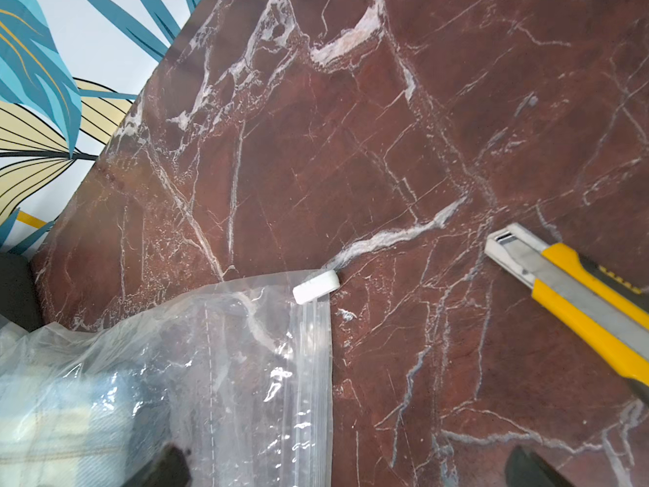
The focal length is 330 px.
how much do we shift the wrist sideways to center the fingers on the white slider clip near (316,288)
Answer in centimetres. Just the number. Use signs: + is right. -2.1
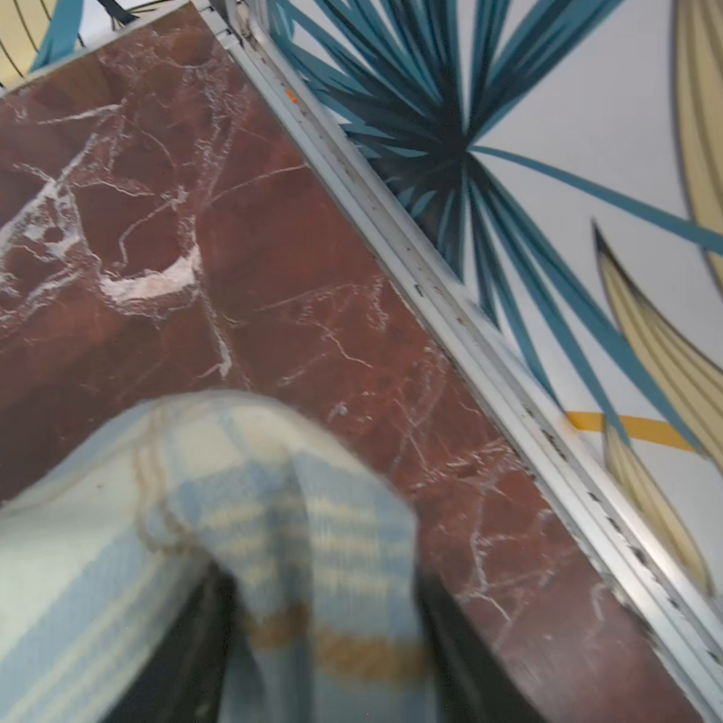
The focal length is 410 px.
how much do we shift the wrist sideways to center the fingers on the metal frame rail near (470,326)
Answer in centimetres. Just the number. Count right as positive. 11.1
